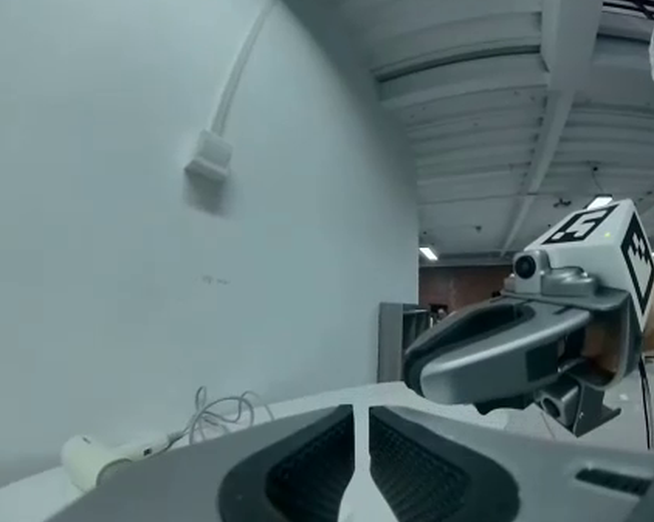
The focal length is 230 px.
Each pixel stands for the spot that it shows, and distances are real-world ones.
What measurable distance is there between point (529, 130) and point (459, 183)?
109.7 cm

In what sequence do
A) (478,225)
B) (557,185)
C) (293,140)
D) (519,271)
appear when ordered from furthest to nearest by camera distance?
(478,225) → (557,185) → (293,140) → (519,271)

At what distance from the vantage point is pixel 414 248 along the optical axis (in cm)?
201.6

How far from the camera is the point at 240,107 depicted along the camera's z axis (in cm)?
57.8

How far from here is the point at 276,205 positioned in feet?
2.227

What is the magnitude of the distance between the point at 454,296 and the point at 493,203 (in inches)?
78.47

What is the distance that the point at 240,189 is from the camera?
579mm

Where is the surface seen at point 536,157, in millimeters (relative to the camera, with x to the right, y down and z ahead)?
(2021, -1135, 1724)

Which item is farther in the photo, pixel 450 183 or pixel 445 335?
pixel 450 183

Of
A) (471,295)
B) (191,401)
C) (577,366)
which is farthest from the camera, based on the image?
(471,295)

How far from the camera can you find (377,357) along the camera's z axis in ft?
3.887

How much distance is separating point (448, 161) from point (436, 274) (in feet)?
8.548

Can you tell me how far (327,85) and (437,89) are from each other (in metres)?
0.813

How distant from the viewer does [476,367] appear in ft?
0.267

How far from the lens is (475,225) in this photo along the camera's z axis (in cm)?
352.1

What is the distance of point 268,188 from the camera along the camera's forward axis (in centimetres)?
65.7

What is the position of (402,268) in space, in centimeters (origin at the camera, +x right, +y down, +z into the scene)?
(55.1, 5.0, 166.4)

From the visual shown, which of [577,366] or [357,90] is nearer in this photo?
[577,366]

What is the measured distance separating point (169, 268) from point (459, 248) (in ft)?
15.161

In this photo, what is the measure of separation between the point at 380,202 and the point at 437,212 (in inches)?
97.17

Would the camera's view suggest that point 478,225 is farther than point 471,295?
No

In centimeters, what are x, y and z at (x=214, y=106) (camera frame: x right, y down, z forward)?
(-27.9, -38.0, 51.5)

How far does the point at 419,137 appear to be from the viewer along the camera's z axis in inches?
80.34
